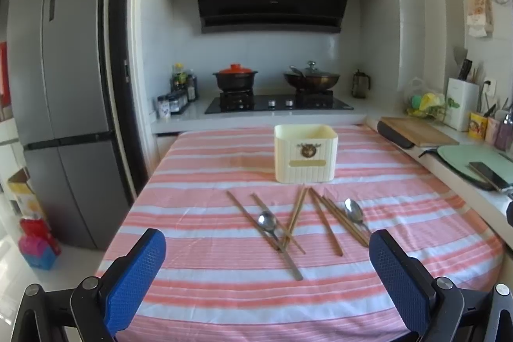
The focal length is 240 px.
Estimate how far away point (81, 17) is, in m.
0.714
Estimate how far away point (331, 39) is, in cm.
145.1
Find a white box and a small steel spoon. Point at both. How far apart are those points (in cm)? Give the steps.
White box: pixel (306, 151), depth ≈ 60.0 cm
Small steel spoon: pixel (267, 221), depth ≈ 47.8 cm
Difference across the image ≈ 17.7 cm
Depth difference = 60.0 - 47.8 = 12.2 cm
Total distance = √(difference across the image² + depth difference²) = √(17.7² + 12.2²) = 21.5 cm
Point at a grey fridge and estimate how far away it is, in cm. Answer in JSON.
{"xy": [77, 92], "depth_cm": 86.1}
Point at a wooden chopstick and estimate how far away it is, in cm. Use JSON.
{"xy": [315, 195], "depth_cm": 58.3}
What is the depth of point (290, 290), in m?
0.337
